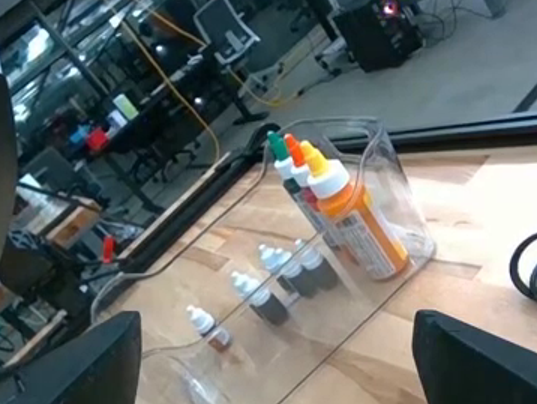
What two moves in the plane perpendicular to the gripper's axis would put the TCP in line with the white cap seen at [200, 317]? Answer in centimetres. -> Left: 4.9 centimetres; down: 14.9 centimetres
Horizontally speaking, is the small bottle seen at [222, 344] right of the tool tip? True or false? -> False
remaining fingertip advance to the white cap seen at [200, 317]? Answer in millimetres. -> 291 millimetres
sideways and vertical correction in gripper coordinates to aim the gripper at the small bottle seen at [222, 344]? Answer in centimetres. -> Left: 2.7 centimetres; down: 14.2 centimetres
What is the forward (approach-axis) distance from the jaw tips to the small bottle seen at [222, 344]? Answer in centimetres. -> 23.3 centimetres
